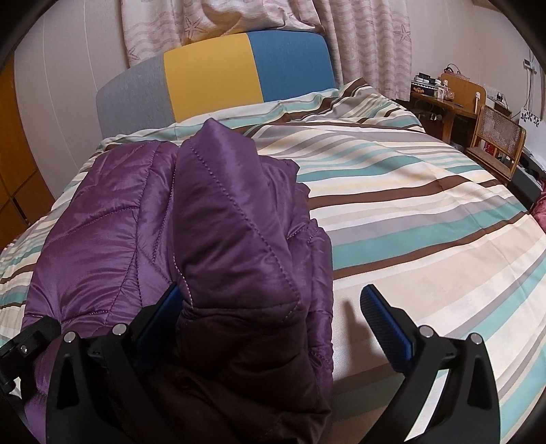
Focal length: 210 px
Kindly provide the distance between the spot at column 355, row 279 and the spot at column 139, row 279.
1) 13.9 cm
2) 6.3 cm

1

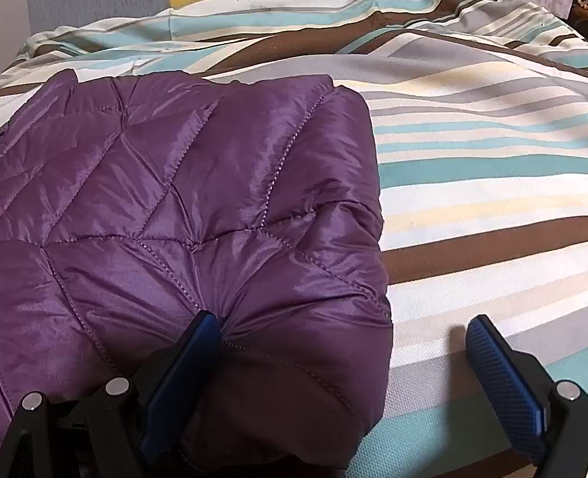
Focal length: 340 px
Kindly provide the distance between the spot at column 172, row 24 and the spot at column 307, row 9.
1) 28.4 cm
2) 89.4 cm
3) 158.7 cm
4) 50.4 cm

1

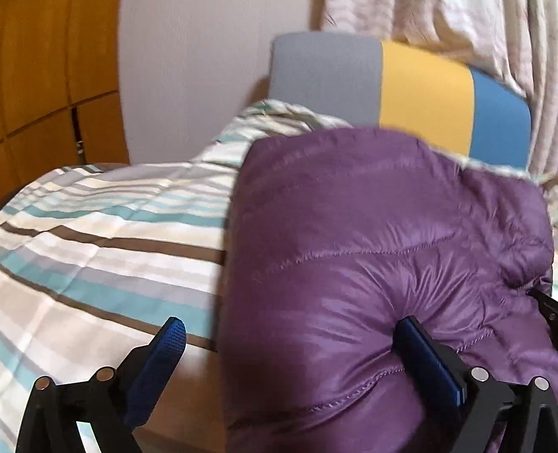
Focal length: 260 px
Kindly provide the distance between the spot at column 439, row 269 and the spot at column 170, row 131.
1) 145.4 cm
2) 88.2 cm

1

